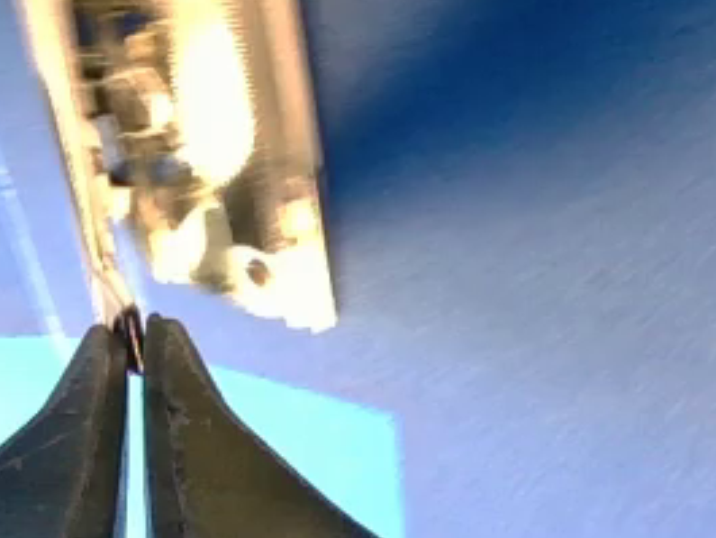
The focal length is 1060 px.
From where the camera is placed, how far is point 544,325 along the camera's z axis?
5.60 inches

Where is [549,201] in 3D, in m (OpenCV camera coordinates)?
(0.022, -0.008, 0.129)

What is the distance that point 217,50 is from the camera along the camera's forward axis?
12.2 centimetres

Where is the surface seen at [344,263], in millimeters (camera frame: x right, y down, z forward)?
(-2, -1, 147)

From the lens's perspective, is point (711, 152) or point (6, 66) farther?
point (6, 66)

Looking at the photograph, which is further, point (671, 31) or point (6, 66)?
point (6, 66)

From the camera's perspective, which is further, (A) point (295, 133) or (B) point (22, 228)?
(B) point (22, 228)

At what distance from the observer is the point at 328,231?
0.143 m

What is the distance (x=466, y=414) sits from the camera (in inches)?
6.27

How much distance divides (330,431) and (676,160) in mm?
75

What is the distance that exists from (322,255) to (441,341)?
22mm

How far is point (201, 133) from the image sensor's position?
131 mm

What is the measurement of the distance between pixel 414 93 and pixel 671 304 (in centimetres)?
3.9

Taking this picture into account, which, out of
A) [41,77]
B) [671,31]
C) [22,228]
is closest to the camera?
[671,31]

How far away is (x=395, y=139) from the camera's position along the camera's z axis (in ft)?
0.427

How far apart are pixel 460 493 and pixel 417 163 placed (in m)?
0.062

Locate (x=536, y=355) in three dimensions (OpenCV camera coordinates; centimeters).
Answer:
(2.3, 1.1, 14.7)

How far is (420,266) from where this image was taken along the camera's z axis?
14.3 cm

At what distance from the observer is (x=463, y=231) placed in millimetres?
137

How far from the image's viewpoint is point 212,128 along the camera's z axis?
0.129m

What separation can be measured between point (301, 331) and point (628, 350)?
4.6 centimetres

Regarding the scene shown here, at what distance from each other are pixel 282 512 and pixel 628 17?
2.43 inches

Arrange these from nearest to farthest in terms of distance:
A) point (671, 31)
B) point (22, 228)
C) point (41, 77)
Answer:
point (671, 31), point (41, 77), point (22, 228)
